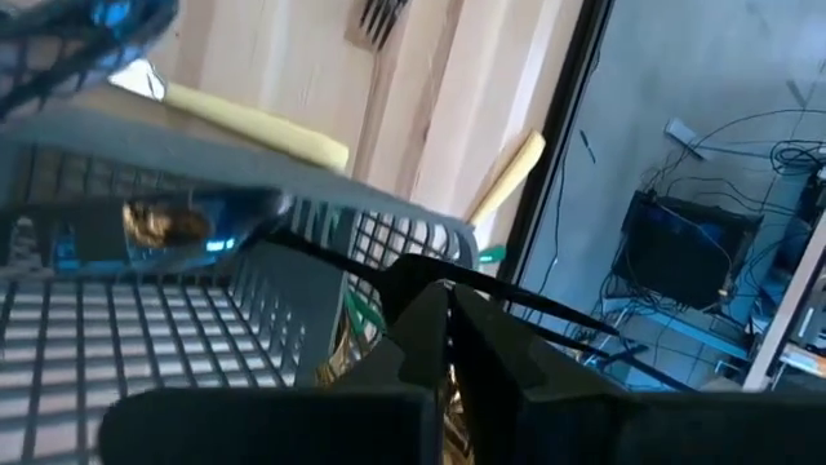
Width across the cream handle @ (x=276, y=133), please. Tell me briefly.
I'd say 1.8 cm.
How far is the dark fork @ (x=380, y=27) away from the cream handle @ (x=276, y=133)? Tell me briefly.
It comes to 9.8 cm.
What size is the cream handle @ (x=276, y=133) along its longest edge? Tell me briefly.
Somewhere around 11.0 cm.
